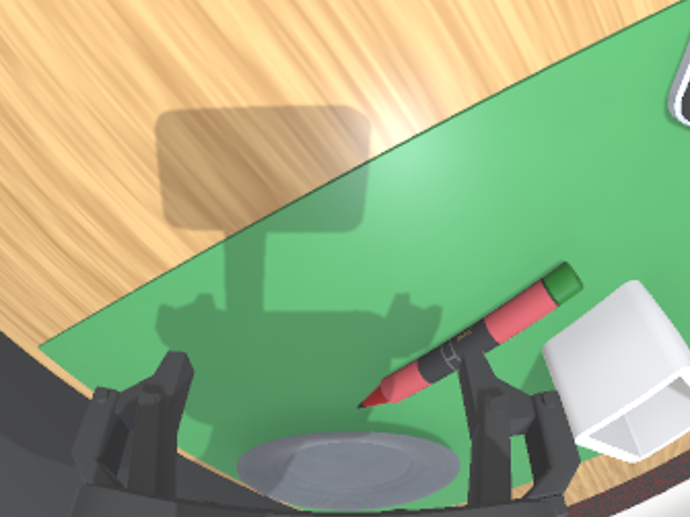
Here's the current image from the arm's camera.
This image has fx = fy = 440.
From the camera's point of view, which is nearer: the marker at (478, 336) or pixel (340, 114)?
Pixel (340, 114).
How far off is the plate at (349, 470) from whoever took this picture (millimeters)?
328 mm.
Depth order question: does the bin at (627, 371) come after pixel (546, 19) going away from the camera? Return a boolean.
True
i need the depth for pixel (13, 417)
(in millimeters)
405 mm.
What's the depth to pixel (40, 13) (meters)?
0.118 m.
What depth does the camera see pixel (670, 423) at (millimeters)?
220 mm.
